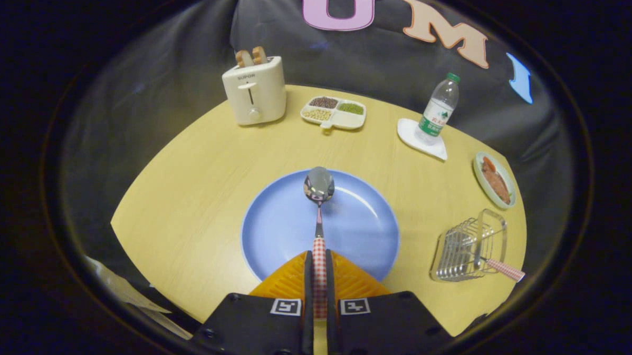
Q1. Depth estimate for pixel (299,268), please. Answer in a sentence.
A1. It's about 11.0 centimetres away.

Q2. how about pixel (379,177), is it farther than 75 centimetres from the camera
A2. No.

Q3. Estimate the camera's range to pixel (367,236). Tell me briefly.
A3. About 22.5 centimetres from the camera.

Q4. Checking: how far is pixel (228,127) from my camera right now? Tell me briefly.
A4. 41.5 centimetres, roughly.

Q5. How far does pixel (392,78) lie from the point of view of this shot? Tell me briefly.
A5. 45.7 centimetres or so.

